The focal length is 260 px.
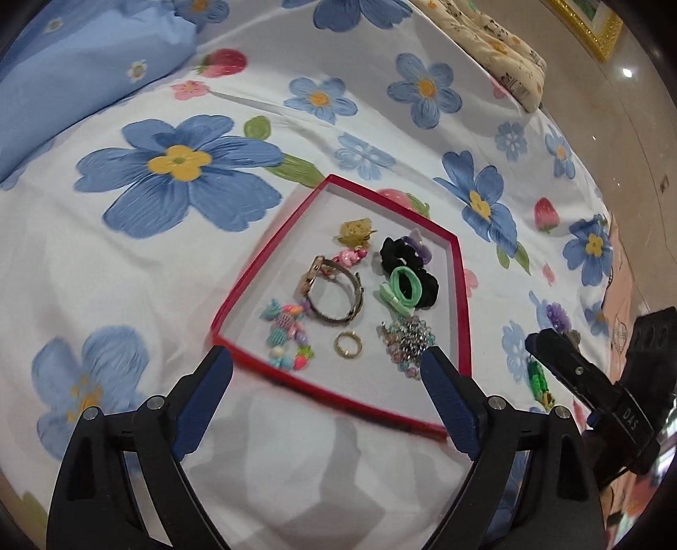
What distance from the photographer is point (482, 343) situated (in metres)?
0.274

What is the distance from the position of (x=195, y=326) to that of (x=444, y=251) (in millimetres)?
341

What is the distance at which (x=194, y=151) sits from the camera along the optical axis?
0.950ft

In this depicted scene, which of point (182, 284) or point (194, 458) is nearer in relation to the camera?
point (194, 458)

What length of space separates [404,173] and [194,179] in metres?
0.355

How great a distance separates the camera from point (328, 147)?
406mm

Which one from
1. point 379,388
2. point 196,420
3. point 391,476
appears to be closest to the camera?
point 196,420

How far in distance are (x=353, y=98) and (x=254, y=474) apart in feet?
1.939

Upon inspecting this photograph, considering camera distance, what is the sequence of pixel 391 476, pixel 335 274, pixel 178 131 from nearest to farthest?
pixel 391 476
pixel 335 274
pixel 178 131

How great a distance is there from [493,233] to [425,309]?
351mm

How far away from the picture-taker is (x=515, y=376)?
26.4cm

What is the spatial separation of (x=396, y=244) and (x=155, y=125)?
0.398 meters

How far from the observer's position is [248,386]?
149mm

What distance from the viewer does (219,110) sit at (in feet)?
1.176

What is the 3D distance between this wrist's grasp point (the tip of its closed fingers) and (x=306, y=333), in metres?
0.079

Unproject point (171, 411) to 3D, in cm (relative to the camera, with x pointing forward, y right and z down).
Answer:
(6.3, -4.8, 4.2)

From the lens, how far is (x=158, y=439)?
0.168 ft

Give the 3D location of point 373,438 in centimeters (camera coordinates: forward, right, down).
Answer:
(14.5, 3.0, 10.4)

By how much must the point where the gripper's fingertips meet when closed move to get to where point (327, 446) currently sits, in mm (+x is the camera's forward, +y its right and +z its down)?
(-5, 1, 61)

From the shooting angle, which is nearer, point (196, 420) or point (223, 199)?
point (196, 420)

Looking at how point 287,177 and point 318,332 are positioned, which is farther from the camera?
point 287,177

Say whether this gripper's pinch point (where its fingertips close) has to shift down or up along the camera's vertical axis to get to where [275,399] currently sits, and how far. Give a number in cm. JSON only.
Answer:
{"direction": "down", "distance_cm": 3.9}

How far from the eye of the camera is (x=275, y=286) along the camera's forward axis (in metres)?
0.224

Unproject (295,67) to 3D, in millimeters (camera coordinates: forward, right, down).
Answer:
(410, -63, -437)

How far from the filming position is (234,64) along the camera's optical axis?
0.399 m

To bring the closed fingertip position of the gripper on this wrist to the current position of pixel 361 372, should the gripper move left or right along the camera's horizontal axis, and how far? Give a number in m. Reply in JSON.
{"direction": "right", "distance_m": 0.029}

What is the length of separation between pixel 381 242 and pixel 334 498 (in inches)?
11.23
